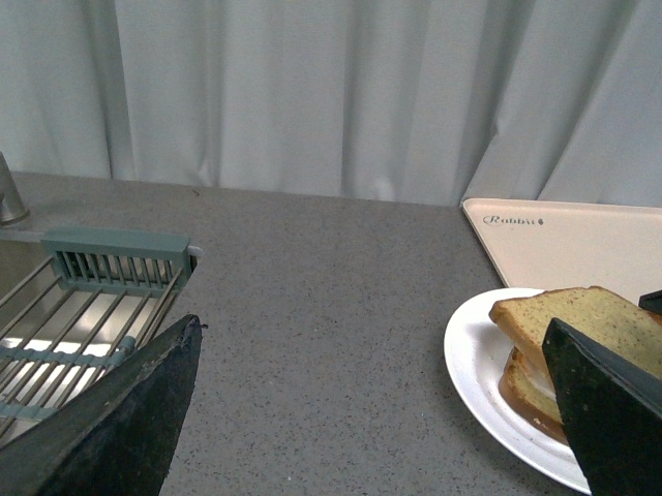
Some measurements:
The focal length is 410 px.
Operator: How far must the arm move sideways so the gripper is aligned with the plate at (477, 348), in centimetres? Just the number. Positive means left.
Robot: -13
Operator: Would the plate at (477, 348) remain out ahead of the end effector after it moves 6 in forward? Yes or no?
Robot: yes
